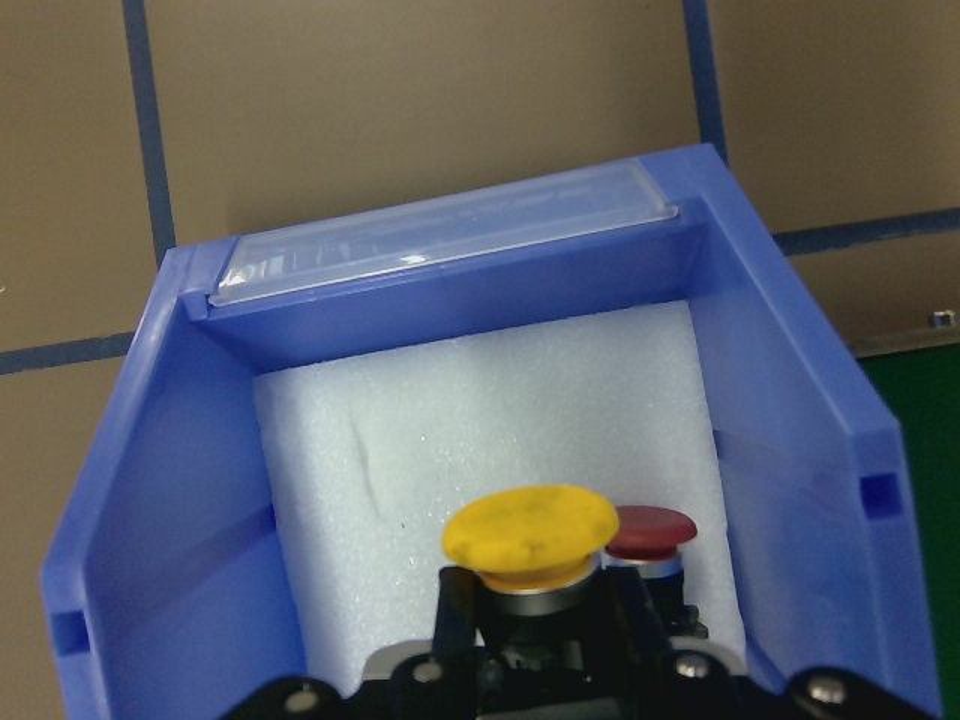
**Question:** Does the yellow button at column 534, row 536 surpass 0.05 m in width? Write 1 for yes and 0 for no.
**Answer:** 0

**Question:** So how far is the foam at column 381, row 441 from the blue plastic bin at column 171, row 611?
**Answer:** 0.096 m.

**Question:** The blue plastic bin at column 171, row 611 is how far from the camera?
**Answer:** 0.206 m.

